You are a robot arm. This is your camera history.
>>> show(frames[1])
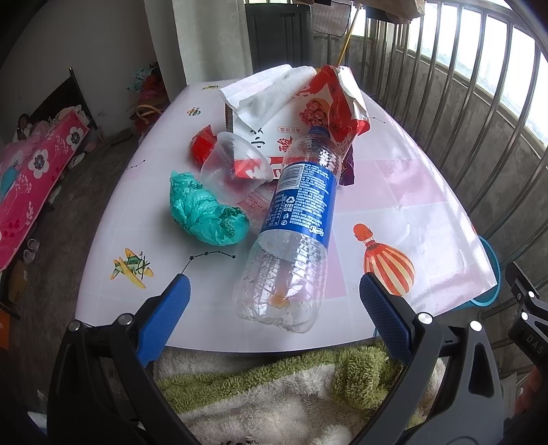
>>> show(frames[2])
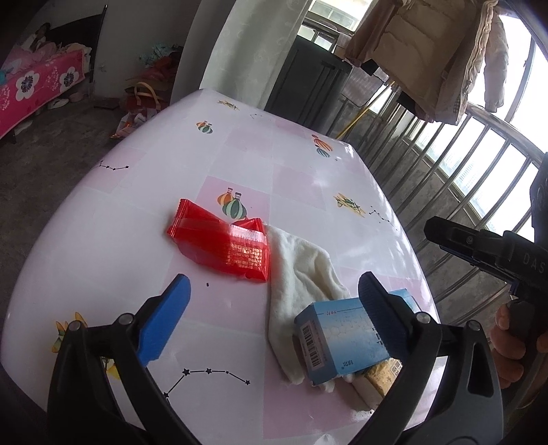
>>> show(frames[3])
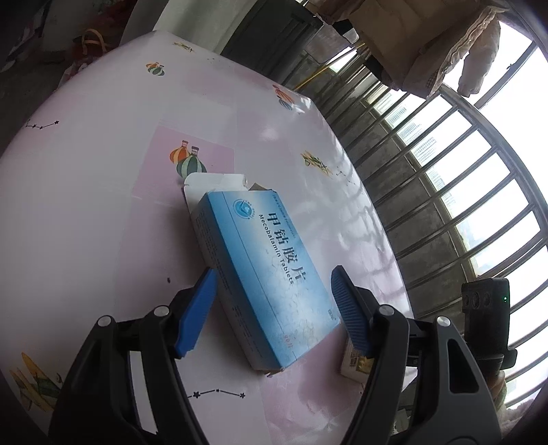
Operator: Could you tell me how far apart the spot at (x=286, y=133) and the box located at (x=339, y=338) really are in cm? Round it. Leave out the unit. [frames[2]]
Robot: 50
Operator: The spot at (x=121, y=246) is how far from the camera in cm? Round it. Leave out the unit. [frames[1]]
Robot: 23
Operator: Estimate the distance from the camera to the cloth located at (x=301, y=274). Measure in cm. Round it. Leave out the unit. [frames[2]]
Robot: 23
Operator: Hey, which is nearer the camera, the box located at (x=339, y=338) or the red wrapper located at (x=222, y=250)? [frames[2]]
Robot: box
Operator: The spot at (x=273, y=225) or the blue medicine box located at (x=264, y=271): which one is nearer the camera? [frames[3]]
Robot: blue medicine box located at (x=264, y=271)
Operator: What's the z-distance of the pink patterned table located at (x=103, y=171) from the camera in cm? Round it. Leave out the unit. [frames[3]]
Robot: 13
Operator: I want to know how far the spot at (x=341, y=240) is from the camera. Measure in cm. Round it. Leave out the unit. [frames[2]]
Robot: 30
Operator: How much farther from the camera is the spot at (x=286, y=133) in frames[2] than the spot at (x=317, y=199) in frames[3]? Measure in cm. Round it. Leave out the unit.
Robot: 24
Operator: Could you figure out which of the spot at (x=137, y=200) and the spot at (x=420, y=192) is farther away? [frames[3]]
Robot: spot at (x=420, y=192)
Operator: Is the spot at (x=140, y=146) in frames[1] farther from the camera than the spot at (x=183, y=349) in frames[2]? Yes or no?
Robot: yes
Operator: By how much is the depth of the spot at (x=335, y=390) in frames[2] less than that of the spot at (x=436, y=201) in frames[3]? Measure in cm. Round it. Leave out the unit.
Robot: 63
